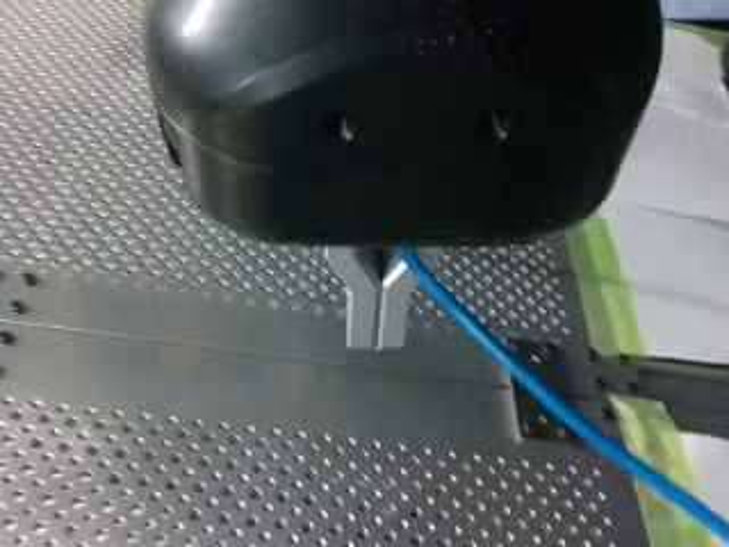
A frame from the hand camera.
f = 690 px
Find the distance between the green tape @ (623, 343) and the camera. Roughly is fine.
66 cm.
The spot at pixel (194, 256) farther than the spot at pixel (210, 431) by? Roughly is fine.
11 cm.
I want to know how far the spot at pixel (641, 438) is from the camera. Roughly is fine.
59 cm.
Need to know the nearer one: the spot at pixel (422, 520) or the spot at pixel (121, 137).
The spot at pixel (422, 520).
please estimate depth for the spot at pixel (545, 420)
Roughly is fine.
58 cm.
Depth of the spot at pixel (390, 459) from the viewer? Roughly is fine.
54 cm.
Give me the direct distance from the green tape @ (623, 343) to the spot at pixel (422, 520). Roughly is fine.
28 cm.
